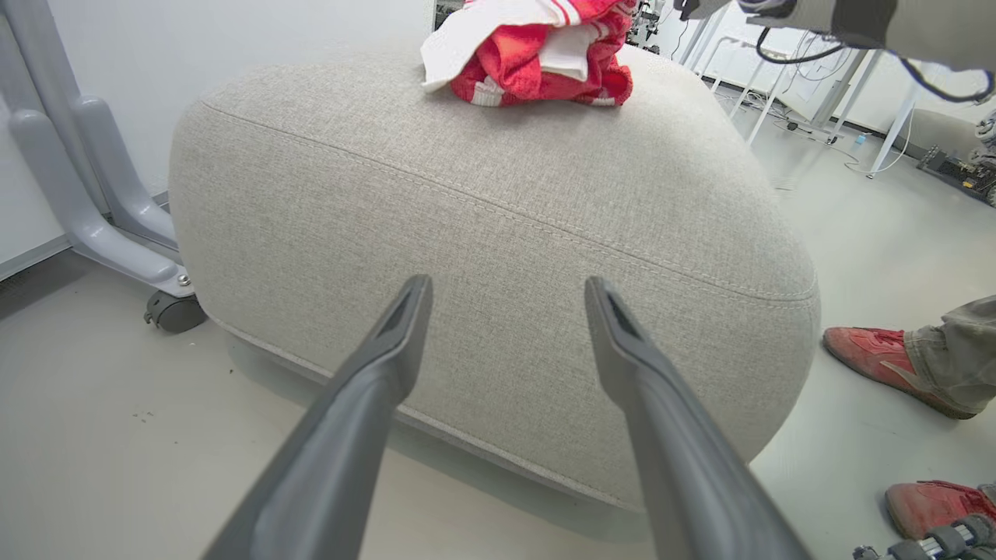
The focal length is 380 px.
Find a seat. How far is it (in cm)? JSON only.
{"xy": [482, 233], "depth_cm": 24.3}
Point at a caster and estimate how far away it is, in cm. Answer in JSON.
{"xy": [177, 313], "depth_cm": 46.2}
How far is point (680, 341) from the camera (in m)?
0.235
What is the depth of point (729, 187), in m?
0.286
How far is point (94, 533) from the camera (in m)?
0.308
